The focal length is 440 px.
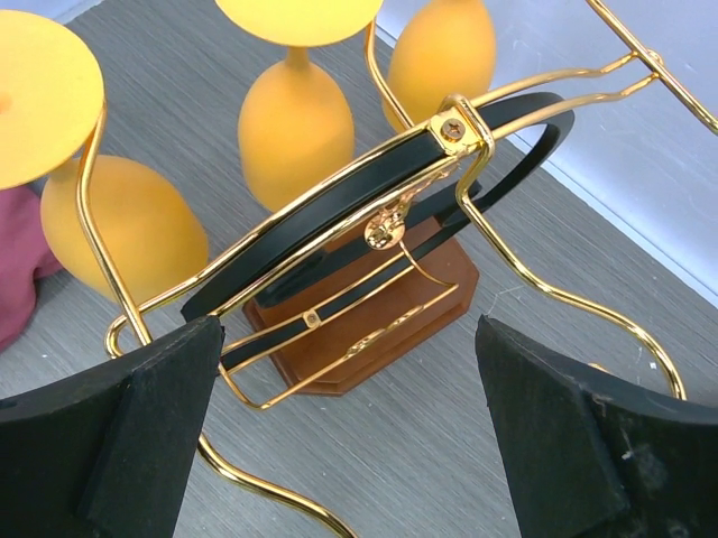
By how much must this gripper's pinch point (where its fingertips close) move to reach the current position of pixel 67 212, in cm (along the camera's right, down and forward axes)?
(-12.7, -4.6, 4.8)

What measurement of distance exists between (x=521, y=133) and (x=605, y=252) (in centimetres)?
16.4

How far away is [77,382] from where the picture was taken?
0.089m

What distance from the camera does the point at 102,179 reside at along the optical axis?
21.2 centimetres

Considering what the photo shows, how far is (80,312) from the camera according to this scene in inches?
15.38

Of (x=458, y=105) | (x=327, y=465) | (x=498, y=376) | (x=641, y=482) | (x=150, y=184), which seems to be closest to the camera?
(x=641, y=482)

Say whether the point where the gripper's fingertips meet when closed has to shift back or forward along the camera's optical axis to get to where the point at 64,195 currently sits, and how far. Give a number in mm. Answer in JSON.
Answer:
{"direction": "forward", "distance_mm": 40}

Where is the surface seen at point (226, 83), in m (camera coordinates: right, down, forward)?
(-0.138, -0.207, 0.476)

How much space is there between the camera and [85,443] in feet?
0.247

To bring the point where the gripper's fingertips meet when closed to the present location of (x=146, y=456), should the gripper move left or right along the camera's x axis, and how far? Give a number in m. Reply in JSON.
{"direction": "left", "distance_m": 0.044}

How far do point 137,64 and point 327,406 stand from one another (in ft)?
1.342

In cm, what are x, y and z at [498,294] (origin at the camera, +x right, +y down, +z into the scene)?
(14.8, 2.0, 44.7)

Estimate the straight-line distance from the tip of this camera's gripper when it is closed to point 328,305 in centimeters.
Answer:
24.4

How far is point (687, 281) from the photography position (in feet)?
1.573

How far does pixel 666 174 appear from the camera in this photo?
0.434 m

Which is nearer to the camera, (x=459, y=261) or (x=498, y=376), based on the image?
(x=498, y=376)

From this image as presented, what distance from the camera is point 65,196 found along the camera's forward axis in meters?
0.190

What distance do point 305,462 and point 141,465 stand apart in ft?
1.015

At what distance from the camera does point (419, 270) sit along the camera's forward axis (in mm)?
396

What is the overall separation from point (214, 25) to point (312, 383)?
41.3 centimetres

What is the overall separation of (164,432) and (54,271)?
356 millimetres

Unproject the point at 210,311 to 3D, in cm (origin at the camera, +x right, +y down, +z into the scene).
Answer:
(-4.9, 1.3, 15.2)

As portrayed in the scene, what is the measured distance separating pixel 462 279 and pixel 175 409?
355 mm

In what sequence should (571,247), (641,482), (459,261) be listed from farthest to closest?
(571,247) → (459,261) → (641,482)

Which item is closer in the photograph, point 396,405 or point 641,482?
point 641,482

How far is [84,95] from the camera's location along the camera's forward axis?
149 millimetres

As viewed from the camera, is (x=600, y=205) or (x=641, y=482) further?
(x=600, y=205)
